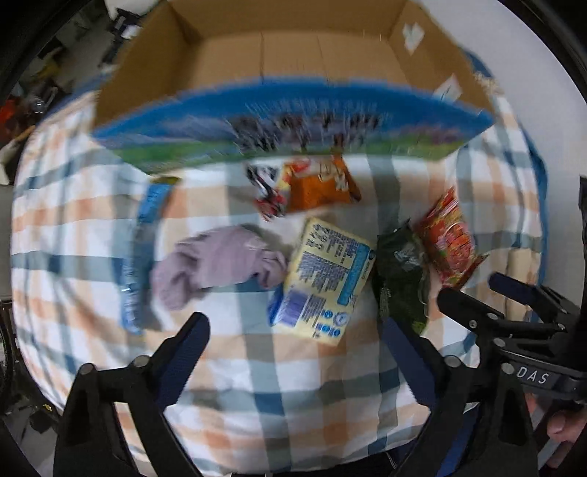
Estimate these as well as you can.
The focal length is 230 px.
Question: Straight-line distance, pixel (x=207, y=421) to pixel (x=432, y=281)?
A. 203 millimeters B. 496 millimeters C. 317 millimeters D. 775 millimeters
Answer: C

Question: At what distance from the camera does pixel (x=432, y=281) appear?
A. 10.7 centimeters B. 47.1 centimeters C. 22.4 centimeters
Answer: C

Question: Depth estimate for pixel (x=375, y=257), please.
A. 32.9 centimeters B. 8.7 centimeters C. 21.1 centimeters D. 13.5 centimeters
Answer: C

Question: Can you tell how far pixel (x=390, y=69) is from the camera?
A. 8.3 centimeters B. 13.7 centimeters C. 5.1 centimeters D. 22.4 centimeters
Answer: D

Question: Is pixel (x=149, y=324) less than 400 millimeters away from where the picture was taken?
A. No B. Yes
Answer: B

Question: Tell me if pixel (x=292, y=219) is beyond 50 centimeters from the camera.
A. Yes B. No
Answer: B

